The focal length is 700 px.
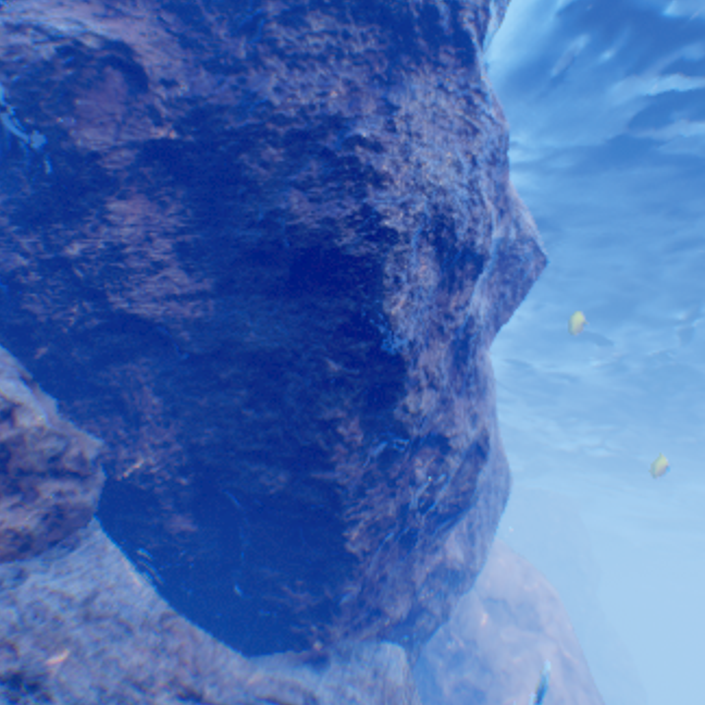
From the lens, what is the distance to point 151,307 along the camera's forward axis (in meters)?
6.67

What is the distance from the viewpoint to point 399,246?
19.3 feet

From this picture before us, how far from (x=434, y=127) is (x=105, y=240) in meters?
3.18

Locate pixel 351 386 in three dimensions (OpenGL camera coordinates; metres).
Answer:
(0.02, -0.26, -6.43)

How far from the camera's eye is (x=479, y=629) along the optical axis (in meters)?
14.7

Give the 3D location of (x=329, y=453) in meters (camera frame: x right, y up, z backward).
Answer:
(-0.18, -0.87, -6.66)

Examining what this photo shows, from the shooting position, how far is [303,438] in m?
6.71

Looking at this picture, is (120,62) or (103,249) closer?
(120,62)

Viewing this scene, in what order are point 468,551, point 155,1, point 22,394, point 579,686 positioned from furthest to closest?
point 579,686
point 468,551
point 155,1
point 22,394

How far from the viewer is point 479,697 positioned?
14395mm

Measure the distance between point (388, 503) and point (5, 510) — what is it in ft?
10.9

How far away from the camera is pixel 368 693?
6.37m

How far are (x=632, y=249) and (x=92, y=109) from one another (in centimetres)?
1352

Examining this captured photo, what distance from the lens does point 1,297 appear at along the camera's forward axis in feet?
21.8

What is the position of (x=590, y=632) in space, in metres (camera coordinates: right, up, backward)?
(13.64, -15.42, -41.29)

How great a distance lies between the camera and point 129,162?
20.5ft

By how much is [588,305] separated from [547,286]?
5.10ft

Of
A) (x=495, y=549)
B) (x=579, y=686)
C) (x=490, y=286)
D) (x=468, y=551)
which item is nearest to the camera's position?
(x=490, y=286)

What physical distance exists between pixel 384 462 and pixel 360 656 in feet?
5.80

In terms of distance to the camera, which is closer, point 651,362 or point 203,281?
point 203,281

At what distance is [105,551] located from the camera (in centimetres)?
621

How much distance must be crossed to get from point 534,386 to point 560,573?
19.8 m

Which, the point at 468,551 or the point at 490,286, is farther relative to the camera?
the point at 468,551
